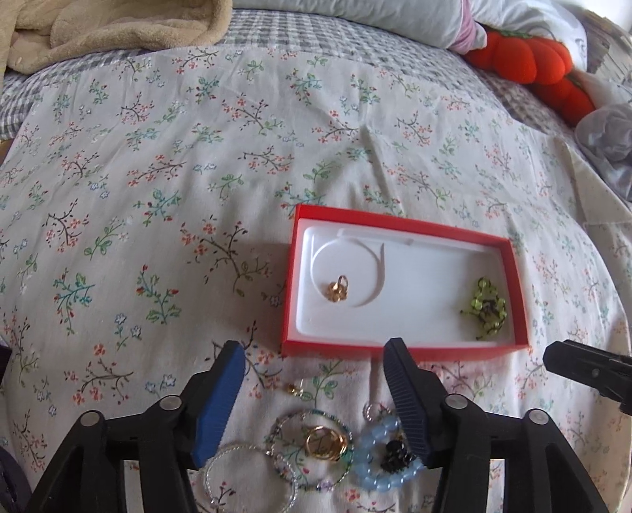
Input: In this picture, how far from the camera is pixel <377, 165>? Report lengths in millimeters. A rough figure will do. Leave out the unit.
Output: 299
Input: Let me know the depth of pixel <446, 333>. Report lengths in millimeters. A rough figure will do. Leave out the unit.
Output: 187
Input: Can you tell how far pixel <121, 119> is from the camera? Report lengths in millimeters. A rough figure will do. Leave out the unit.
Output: 294
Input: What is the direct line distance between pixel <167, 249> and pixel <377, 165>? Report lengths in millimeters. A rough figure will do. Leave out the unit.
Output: 227
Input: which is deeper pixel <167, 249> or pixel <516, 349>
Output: pixel <167, 249>
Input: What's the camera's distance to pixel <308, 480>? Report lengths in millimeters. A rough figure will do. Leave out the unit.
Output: 161
